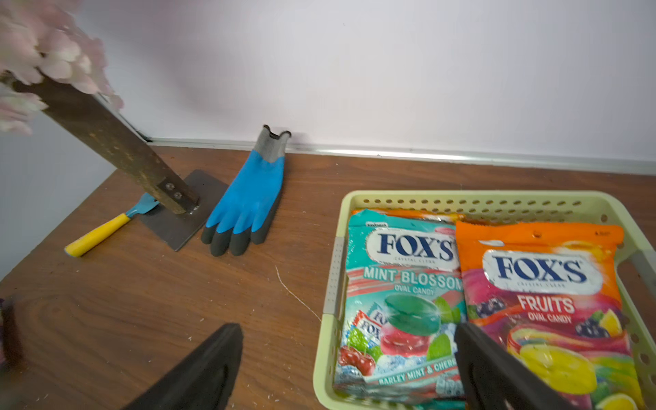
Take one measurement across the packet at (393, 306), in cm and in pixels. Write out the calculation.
Physical size ≈ 11.3 cm
Edge pixels: (345, 302), (464, 314)
Size in the image = sqrt((464 - 345)^2 + (314 - 302)^2) = 120 px
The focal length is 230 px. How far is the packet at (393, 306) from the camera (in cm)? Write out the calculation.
Depth = focal length * physical size / size in the image = 230 * 11.3 / 120 = 21.7 cm
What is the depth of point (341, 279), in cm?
25.3
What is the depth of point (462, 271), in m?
0.234
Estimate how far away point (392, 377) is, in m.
0.199
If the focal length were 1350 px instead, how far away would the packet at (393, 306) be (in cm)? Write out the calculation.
Depth = focal length * physical size / size in the image = 1350 * 11.3 / 120 = 127.1 cm
